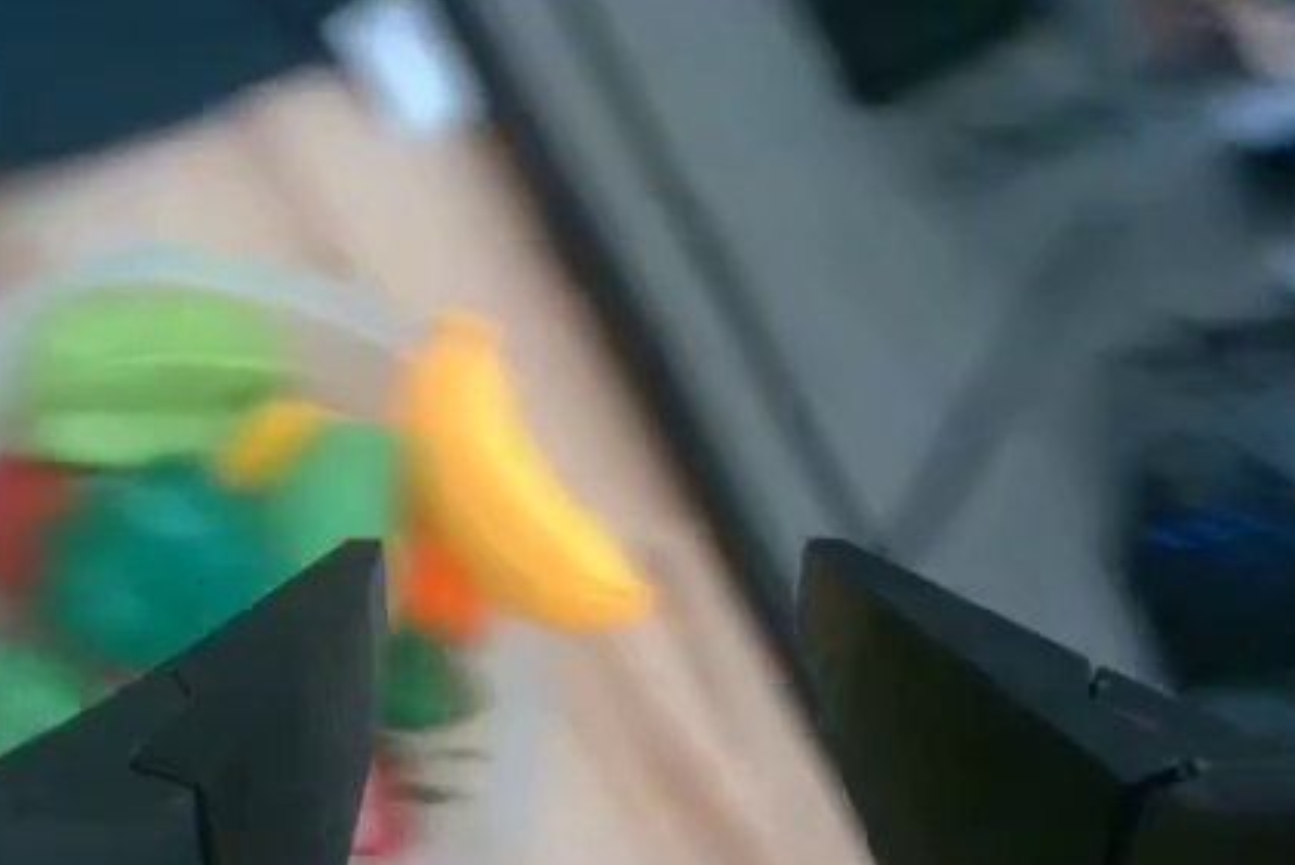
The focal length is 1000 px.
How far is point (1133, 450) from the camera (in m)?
3.15
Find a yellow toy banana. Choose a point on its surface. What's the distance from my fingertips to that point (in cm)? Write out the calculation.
Where the fingertips would meet: at (599, 578), depth ~ 10.9 cm
Yellow toy banana: at (536, 552), depth ~ 25.7 cm
Forward = object depth - fingertip depth = 25.7 - 10.9 = 14.8 cm
Right of the fingertips ~ -0.2 cm
Down from the fingertips ~ 1.9 cm
Total distance = sqrt(forward**2 + right**2 + down**2) = sqrt(14.8**2 + (-0.2)**2 + 1.9**2) = 14.9 cm
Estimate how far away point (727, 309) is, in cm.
200.2
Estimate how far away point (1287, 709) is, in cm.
297.4
